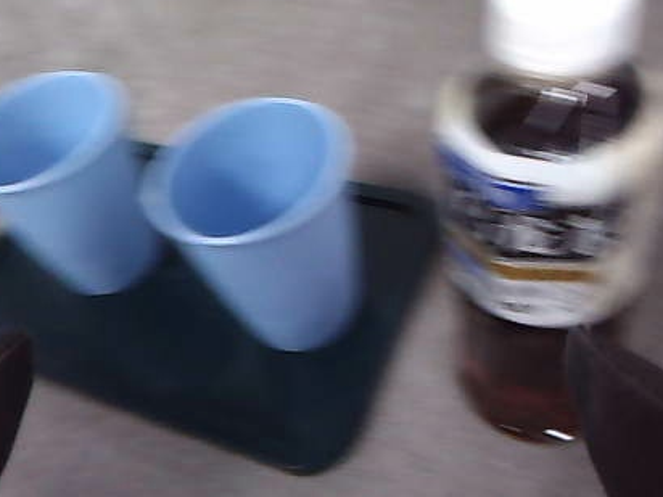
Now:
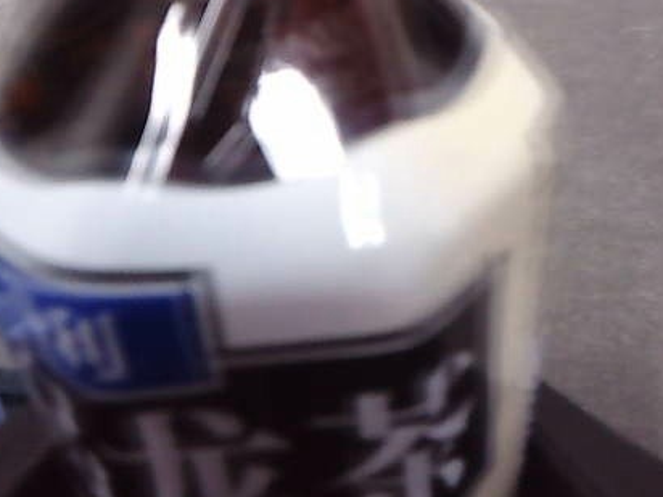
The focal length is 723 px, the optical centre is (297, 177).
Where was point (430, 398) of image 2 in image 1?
moved
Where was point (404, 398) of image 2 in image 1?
moved
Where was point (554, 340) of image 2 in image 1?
out of view
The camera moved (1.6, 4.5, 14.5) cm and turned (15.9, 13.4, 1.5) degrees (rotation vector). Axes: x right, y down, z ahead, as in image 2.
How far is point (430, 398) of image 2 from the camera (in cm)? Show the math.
Same point in image 1: it moved, so can't triangulate
Depth by eye ≈ 5.9 cm
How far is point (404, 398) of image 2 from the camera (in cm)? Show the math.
Same point in image 1: it moved, so can't triangulate
Depth by eye ≈ 5.7 cm
